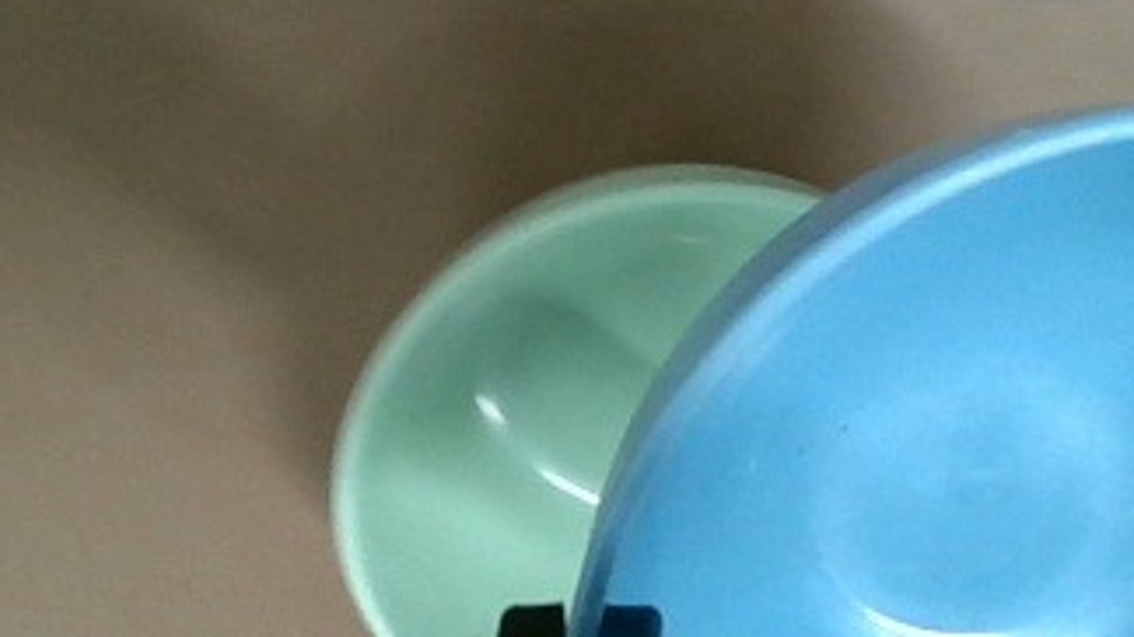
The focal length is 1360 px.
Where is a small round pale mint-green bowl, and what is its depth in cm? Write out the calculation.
Pixel: (495, 400)
Edge pixels: (372, 632), (663, 166)
Apparent size = √((663 − 372)² + (632 − 166)²) = 549 px
Actual size ≈ 10.7 cm
Depth = focal length × actual size ÷ apparent size = 1360 × 10.7 ÷ 549 = 26.5 cm
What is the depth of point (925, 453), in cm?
18.4
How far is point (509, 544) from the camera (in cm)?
29.4
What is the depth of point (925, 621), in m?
0.190
